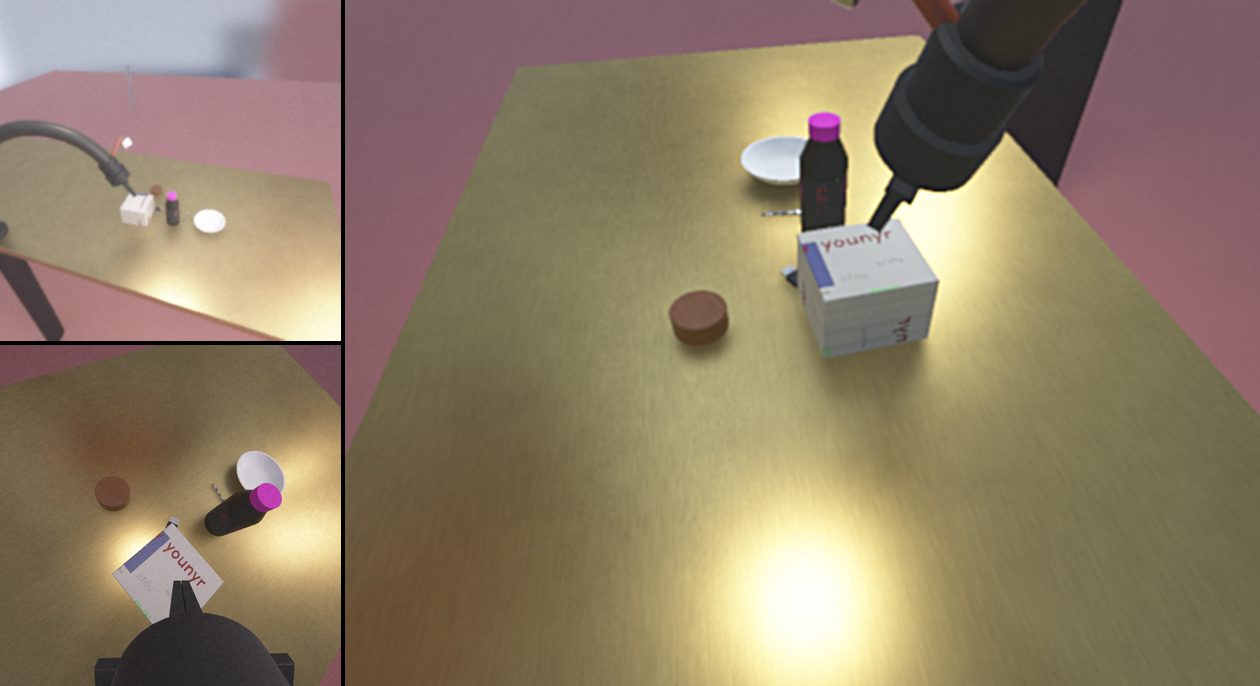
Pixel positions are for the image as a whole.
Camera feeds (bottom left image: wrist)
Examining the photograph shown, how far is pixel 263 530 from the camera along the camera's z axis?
1.031 ft

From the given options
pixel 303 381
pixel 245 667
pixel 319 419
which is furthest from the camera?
pixel 303 381

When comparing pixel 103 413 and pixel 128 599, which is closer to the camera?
pixel 128 599

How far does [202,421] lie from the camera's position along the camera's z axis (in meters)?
0.359

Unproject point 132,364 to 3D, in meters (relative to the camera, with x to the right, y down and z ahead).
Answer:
(-0.080, -0.320, 0.364)

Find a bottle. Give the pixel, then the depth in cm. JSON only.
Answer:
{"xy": [242, 509], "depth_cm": 20.4}

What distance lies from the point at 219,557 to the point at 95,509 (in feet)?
0.692

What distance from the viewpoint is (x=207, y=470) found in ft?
1.072

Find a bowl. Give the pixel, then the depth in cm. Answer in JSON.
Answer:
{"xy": [259, 471], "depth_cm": 34.8}

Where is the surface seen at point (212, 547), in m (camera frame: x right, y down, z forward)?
(0.069, 0.053, 0.285)

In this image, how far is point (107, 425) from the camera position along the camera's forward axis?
309 millimetres

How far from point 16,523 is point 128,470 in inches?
6.84

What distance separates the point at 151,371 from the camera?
370mm

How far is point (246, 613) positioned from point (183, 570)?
0.495 ft

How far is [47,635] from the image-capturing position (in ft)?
0.685

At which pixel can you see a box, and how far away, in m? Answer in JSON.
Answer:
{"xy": [160, 572], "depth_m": 0.193}

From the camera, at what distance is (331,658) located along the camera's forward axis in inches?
10.77

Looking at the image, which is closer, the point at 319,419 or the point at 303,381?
the point at 319,419

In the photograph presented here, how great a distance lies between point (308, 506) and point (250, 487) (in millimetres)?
135

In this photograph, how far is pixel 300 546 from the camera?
32.2 cm

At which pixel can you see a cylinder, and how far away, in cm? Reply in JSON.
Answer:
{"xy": [112, 494], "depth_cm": 25.4}
